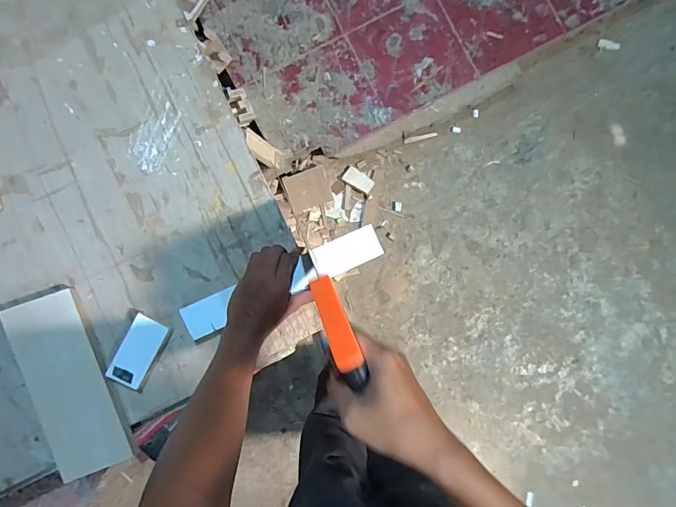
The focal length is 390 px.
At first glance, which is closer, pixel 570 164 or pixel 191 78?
pixel 191 78

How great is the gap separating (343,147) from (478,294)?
63.0cm

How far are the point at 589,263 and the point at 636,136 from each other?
0.44 metres

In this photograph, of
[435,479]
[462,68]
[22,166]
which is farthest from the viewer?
[462,68]

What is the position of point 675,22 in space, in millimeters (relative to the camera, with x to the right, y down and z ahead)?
(1072, -731, 1236)

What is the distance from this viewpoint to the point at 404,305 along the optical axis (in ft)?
4.13

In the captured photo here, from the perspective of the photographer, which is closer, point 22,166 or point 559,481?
point 22,166

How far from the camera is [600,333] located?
1245mm

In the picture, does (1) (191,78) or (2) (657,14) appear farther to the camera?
(2) (657,14)

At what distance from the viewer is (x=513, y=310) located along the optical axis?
125.2 cm

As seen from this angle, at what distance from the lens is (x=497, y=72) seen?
1.17 m

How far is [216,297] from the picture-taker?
0.55 meters

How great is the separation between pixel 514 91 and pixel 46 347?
1.37 metres

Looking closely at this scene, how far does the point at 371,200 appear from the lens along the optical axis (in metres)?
1.27

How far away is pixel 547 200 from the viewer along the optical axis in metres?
1.27

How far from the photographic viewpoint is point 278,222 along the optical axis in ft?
1.93

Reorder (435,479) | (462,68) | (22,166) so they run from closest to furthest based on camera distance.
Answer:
(435,479) → (22,166) → (462,68)

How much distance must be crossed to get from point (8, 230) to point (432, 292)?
104.1 centimetres

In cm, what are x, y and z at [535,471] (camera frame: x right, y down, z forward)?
(64.1, 70.7, 121.6)

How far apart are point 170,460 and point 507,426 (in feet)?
3.95

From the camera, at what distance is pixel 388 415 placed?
31.0cm

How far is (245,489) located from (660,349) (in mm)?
1424

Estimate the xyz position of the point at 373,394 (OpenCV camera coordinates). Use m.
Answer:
(0.030, 0.116, 0.318)
